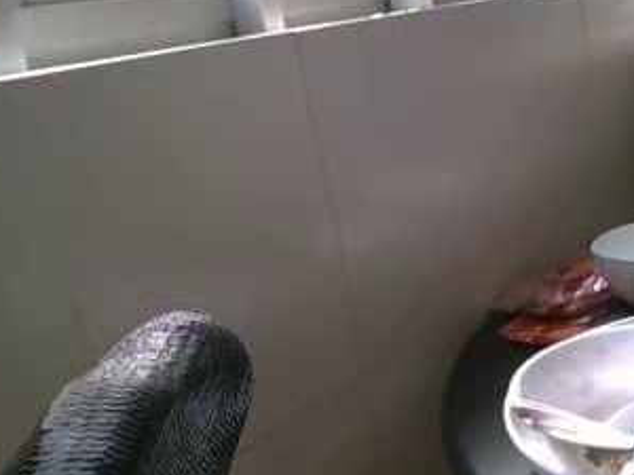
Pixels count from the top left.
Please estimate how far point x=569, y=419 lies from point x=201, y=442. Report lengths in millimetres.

298 millimetres

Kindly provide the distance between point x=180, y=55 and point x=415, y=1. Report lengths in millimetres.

309 millimetres

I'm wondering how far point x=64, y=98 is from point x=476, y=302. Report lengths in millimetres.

368 millimetres

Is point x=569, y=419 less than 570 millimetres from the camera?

yes

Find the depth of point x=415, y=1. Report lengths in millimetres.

717 millimetres

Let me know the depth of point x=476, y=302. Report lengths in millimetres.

670 millimetres

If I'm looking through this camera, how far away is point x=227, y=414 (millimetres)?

95 millimetres

